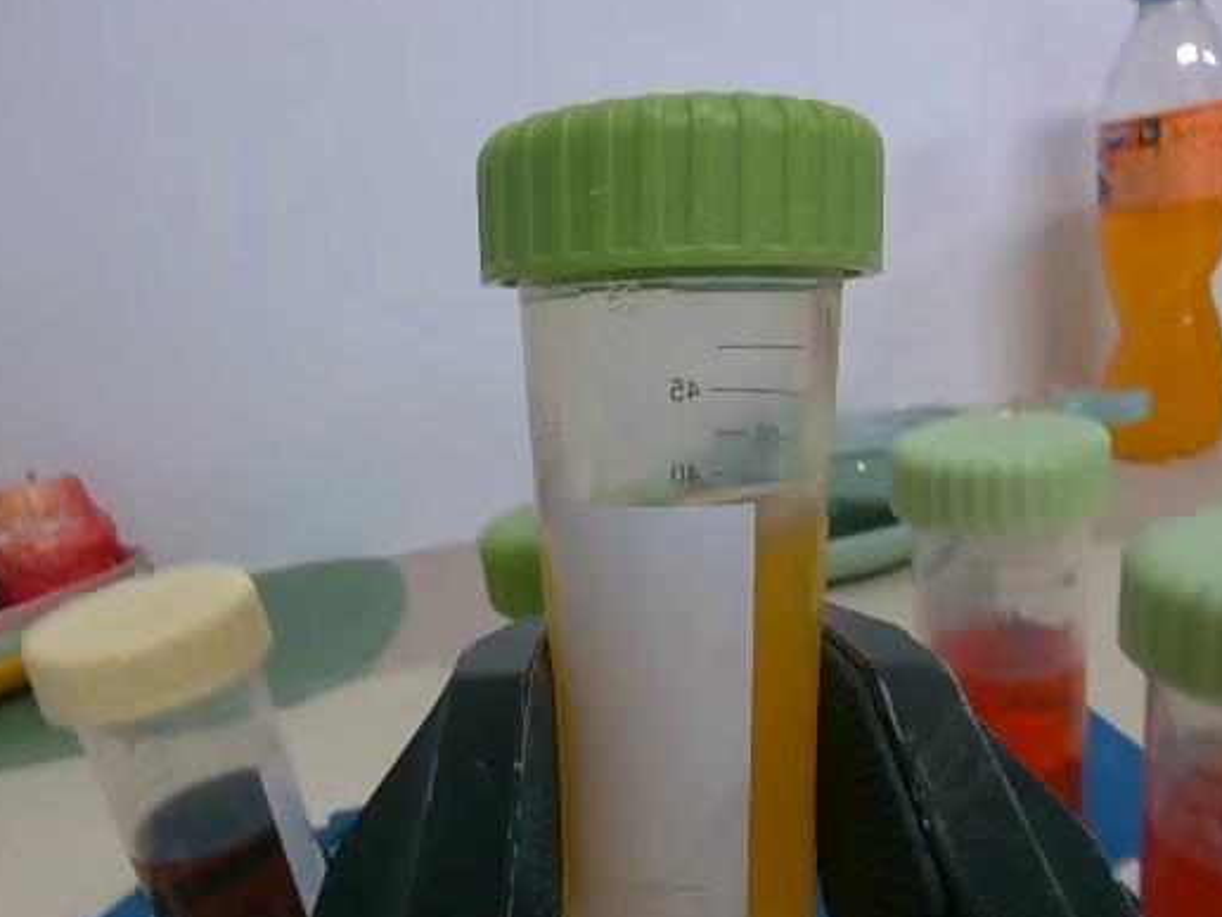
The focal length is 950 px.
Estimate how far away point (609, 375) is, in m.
0.07
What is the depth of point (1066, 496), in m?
0.14
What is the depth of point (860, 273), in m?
0.07
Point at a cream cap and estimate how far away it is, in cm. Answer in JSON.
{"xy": [133, 650], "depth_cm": 13.6}
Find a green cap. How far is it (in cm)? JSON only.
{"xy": [702, 181], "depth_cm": 6.5}
